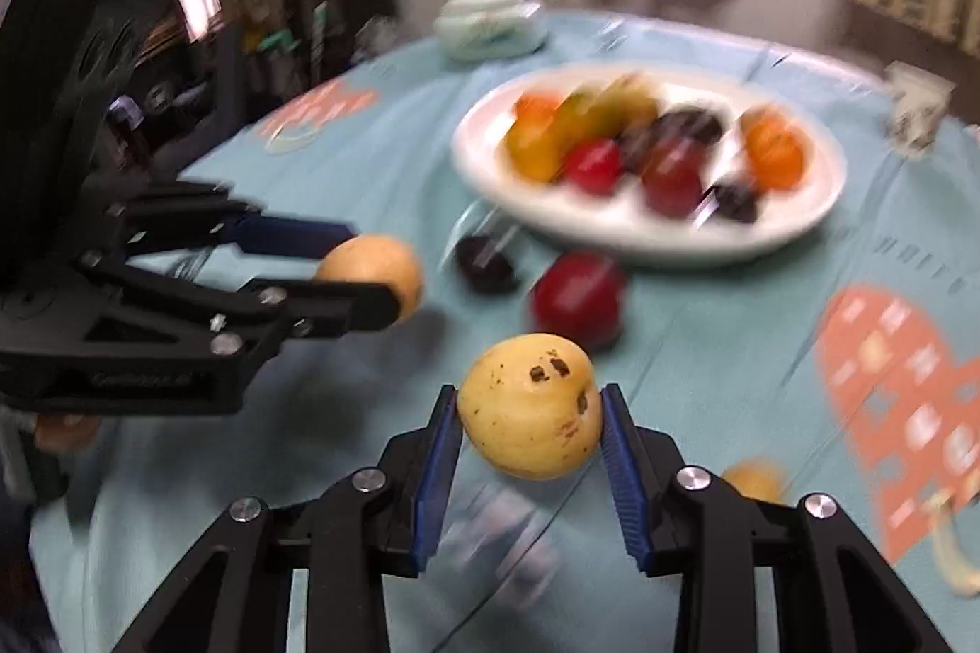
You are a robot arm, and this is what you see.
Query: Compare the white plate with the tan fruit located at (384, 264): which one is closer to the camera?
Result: In this photo, of the white plate and the tan fruit located at (384, 264), the one closer to the camera is the tan fruit.
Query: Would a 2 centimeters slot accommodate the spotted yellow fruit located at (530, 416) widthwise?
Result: No.
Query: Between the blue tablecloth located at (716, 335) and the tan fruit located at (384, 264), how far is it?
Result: The estimated distance from the blue tablecloth to the tan fruit located at (384, 264) is 14.0 centimeters.
